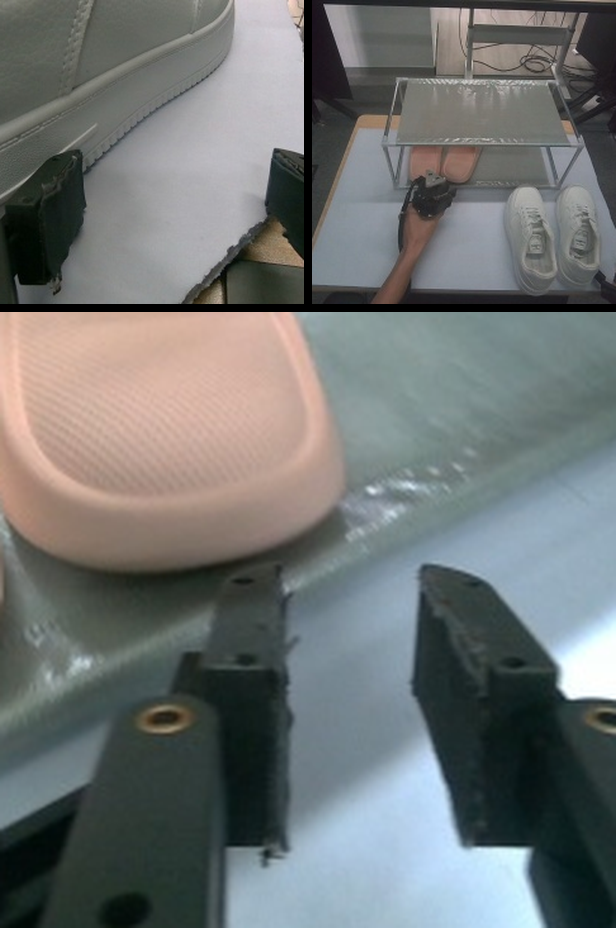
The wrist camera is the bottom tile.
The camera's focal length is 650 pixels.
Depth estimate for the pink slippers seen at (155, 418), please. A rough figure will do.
around 15 cm
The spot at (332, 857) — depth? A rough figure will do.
around 13 cm
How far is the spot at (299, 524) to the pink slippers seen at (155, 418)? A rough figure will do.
around 4 cm
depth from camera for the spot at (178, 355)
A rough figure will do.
around 17 cm
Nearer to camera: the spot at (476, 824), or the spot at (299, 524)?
the spot at (476, 824)
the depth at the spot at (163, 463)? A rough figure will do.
around 15 cm
